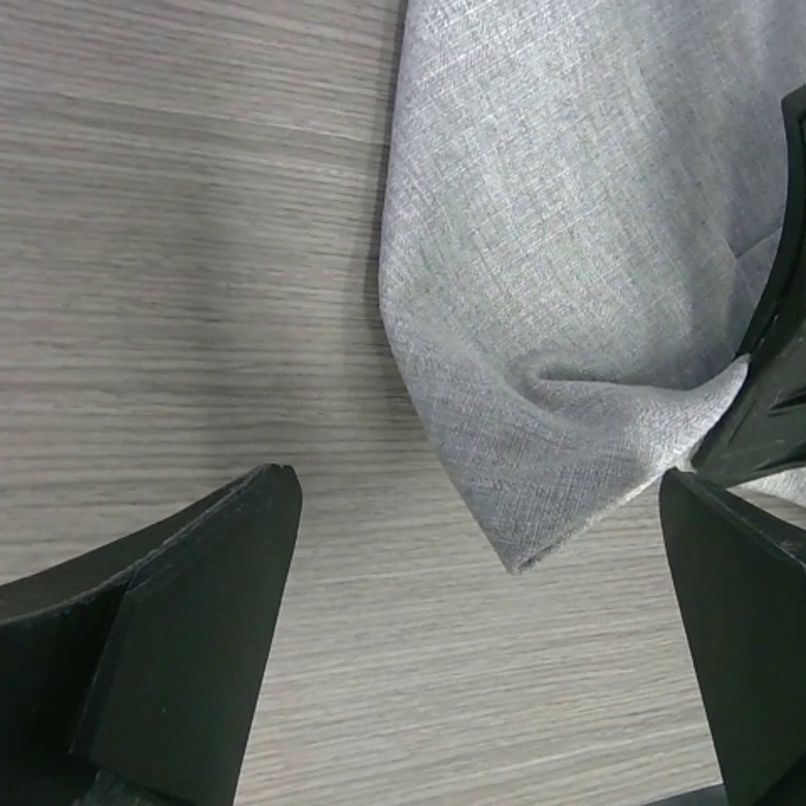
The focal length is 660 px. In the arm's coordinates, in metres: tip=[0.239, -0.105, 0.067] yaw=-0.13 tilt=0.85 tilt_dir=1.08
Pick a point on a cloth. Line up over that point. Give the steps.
Cloth: at (586, 177)
Spot straight below the gripper: (409, 450)
Offset right in the image ≈ 0.059 m
Offset up in the image ≈ 0.085 m
Image right, in the arm's axes = (cos(yaw), sin(yaw)) = (cos(-0.13), sin(-0.13)) = (0.992, -0.130)
Image up, in the arm's axes = (-sin(yaw), cos(yaw)) = (0.130, 0.992)
Move = offset right * image right + offset up * image up = 0.059 * (0.992, -0.130) + 0.085 * (0.130, 0.992) = (0.070, 0.077) m
Goal = tip + move = (0.239, -0.105) + (0.070, 0.077) = (0.309, -0.028) m
Distance to move = sqrt(0.070^2 + 0.077^2) = 0.104 m
Already lined up (within 0.02 m)? 0.104 >= 0.02, so no
